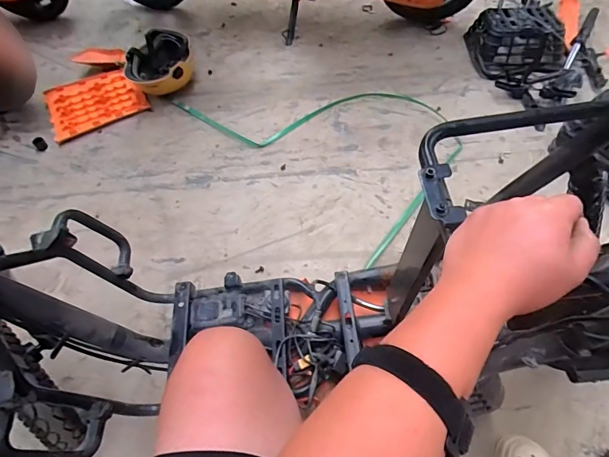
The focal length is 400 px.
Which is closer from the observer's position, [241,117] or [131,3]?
[241,117]

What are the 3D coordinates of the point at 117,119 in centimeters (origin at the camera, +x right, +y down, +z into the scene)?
(-65.1, -37.7, 138.7)

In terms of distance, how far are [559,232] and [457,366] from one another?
137 mm

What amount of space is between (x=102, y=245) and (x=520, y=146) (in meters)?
1.27

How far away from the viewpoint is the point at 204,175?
124.1 centimetres

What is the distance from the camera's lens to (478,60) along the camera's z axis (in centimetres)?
143.1

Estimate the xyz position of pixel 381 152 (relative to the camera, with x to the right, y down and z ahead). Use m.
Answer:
(0.249, -0.246, 1.283)

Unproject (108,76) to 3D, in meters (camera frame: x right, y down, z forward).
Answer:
(-0.739, -0.572, 1.501)

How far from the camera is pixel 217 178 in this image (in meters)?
1.23

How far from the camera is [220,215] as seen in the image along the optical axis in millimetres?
1143

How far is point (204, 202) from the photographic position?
1.18m

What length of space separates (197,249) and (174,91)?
26.09 inches

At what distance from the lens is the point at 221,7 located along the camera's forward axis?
1746 millimetres

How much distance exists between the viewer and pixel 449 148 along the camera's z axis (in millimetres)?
1247

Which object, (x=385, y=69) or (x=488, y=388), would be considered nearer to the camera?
(x=488, y=388)

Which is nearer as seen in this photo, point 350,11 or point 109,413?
point 109,413

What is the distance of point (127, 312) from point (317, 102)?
3.009ft

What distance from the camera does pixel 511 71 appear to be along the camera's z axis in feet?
4.40

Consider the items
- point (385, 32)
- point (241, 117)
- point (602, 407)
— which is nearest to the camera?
point (602, 407)

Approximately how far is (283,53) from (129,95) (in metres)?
0.60

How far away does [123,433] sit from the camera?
32.69 inches

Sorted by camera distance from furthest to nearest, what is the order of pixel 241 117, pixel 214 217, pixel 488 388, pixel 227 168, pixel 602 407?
pixel 241 117 → pixel 227 168 → pixel 214 217 → pixel 602 407 → pixel 488 388

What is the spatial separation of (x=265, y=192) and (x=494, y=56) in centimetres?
96.1
